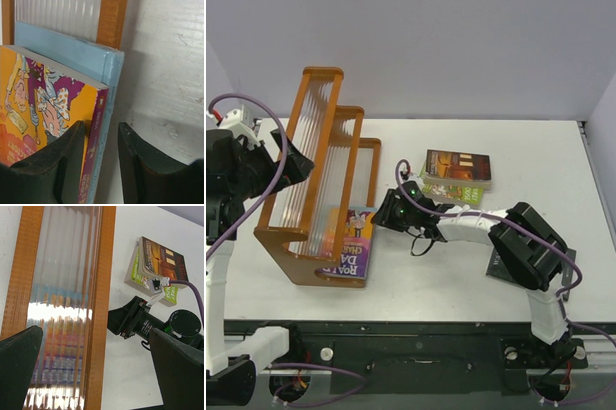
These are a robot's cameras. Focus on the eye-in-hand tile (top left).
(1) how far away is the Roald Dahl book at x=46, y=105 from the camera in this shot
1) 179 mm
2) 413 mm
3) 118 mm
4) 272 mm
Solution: 1
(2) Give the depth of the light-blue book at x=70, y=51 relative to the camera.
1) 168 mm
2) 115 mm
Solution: 1
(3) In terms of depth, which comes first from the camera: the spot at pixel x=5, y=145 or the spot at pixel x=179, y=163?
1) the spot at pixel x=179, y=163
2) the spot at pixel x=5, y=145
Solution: 1
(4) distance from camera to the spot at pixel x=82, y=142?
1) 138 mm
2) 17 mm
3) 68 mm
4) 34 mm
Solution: 1
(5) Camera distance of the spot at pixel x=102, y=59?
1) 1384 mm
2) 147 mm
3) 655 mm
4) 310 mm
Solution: 2
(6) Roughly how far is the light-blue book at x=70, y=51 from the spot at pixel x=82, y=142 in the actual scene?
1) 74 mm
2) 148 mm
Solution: 1
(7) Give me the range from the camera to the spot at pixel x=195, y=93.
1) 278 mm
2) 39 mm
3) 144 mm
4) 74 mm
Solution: 3
